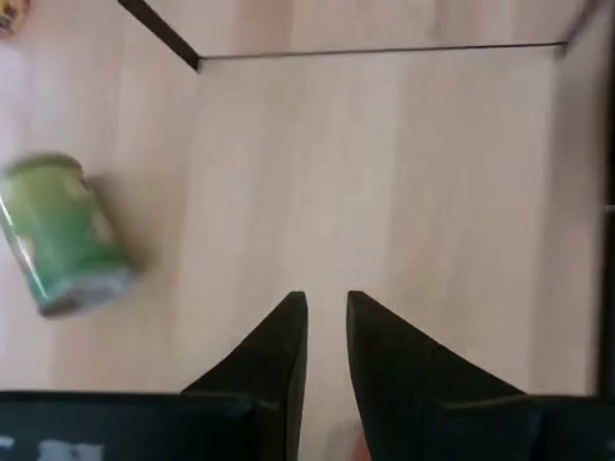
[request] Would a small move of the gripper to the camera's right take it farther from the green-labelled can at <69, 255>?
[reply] yes
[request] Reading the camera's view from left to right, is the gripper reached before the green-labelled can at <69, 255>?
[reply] no
